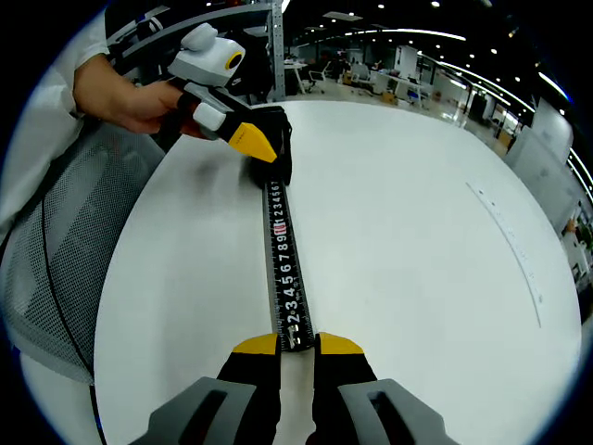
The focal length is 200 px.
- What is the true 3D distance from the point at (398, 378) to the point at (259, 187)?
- 9.5 in
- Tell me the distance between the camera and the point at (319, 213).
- 7.8 in
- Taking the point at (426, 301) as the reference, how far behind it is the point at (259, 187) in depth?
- 3.7 in
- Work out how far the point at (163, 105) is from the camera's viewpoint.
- 5.9 in
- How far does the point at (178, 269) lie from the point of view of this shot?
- 6.2 in
